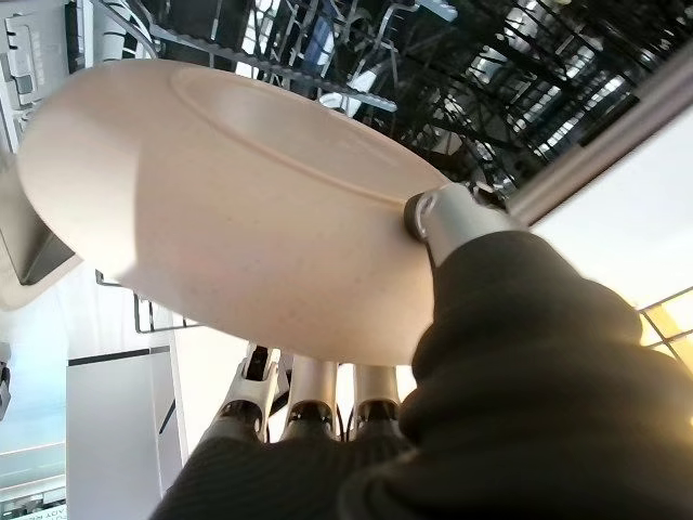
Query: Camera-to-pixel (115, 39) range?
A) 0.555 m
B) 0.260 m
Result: B
